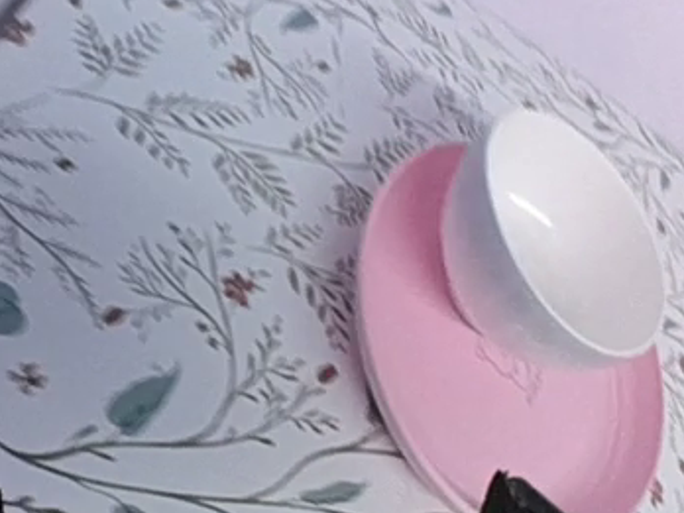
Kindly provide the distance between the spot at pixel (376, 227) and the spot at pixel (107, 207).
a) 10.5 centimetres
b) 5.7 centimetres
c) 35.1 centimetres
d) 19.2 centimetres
a)

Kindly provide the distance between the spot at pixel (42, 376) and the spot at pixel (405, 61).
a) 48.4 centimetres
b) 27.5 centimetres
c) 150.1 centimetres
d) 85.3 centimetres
b)

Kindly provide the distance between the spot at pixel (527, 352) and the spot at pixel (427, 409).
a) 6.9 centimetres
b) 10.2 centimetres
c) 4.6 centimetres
c)

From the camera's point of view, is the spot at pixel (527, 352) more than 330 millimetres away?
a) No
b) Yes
a)

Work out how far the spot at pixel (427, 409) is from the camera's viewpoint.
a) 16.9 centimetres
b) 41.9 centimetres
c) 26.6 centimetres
c)

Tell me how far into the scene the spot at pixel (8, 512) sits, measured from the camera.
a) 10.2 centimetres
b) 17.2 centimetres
b)

